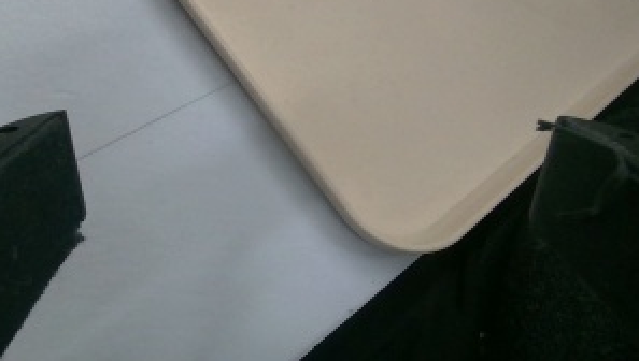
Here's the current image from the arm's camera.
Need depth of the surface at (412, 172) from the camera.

0.209 metres

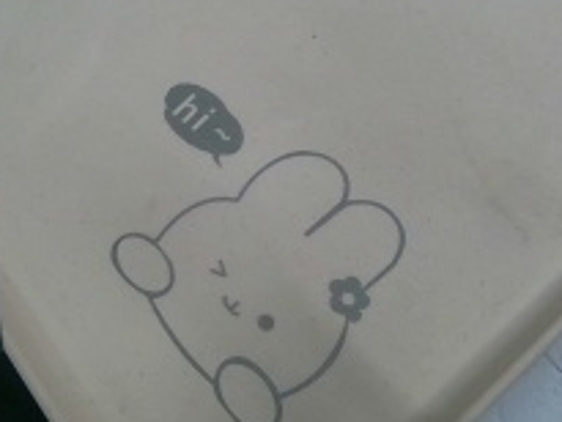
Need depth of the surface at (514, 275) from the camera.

0.171 metres

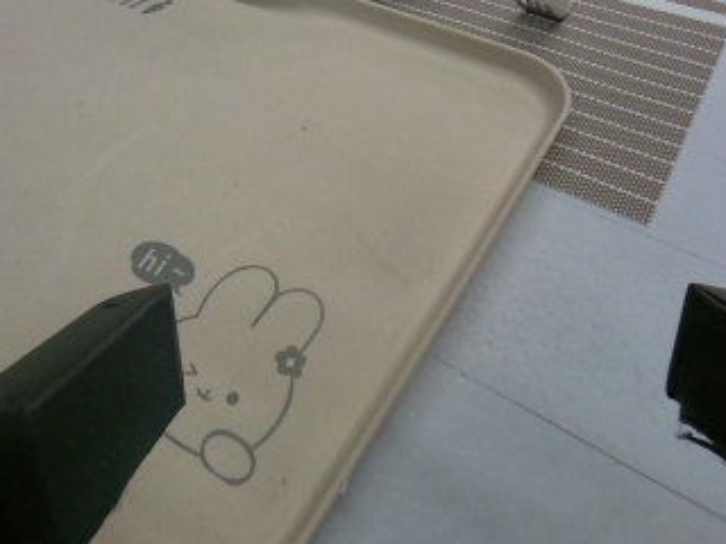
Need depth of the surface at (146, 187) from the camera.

0.230 metres

